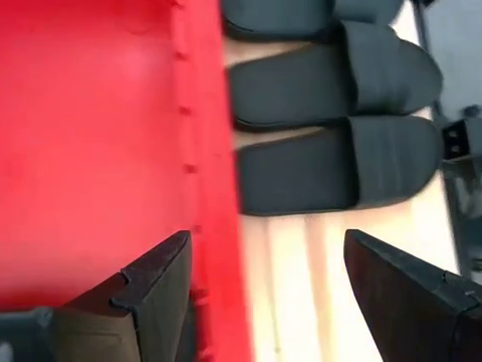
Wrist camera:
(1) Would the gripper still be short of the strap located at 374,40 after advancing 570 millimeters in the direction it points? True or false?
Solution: False
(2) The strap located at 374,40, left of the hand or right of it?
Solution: right
